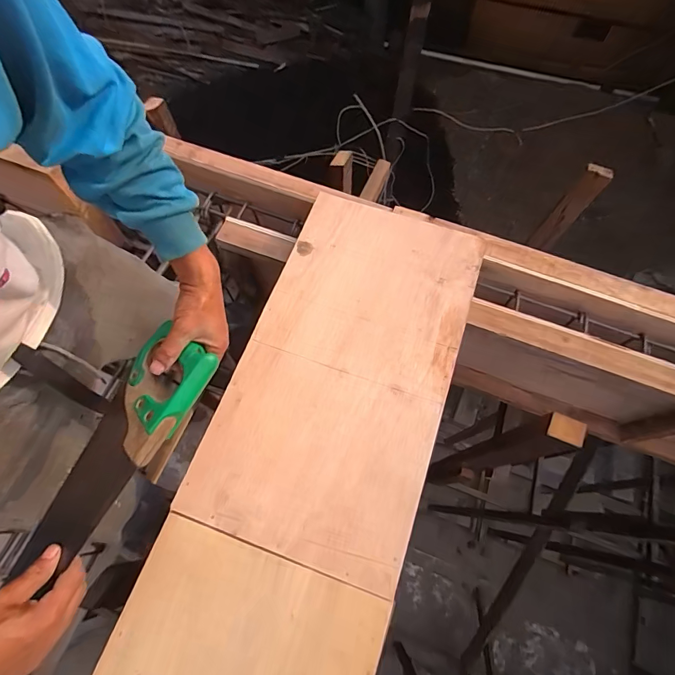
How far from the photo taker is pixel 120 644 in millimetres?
622

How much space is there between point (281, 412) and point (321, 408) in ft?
0.26

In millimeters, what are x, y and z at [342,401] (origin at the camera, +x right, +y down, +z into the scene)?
(9, 122, 764)

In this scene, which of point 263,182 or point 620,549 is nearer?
point 263,182

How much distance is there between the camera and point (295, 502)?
2.278ft

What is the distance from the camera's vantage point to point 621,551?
210.3 cm

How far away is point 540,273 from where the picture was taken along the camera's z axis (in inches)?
37.23

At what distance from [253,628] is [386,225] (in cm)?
81.3

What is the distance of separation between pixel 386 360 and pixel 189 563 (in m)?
0.51

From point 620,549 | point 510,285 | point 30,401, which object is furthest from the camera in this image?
point 620,549

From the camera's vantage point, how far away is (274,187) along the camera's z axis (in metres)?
1.03

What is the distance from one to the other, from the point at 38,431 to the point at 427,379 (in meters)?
0.64

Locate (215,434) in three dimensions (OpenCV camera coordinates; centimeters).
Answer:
(-22.4, 17.8, 73.2)

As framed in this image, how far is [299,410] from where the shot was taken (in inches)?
29.85

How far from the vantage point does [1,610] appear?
360mm

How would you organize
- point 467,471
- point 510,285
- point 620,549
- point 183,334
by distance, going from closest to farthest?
1. point 183,334
2. point 510,285
3. point 467,471
4. point 620,549

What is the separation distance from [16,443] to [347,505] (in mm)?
494

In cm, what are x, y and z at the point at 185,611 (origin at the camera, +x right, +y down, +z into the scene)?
(-25.1, 45.6, 66.1)

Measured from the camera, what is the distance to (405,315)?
83.7 cm

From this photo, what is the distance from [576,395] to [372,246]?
0.75 meters

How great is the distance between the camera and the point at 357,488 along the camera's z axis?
0.70m

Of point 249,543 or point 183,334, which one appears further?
point 249,543

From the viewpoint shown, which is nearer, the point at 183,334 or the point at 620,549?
the point at 183,334
